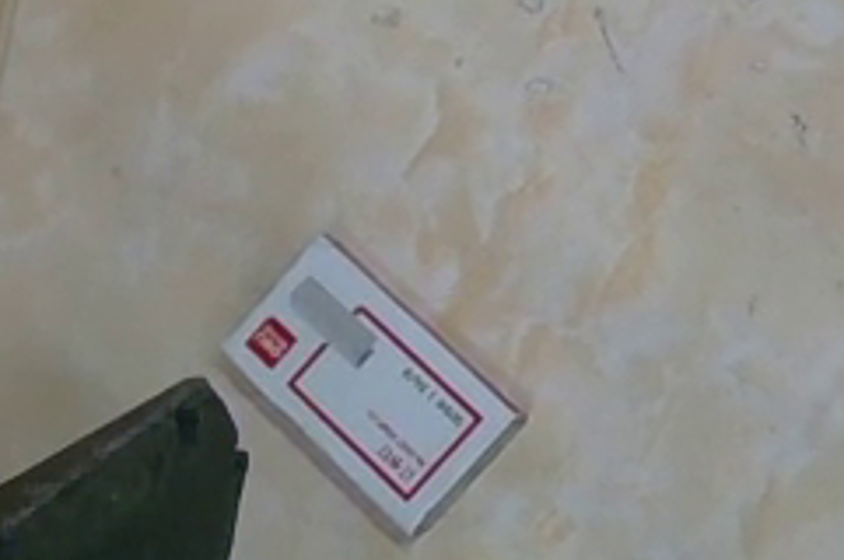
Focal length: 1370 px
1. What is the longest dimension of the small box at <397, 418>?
Roughly 6.7 centimetres.
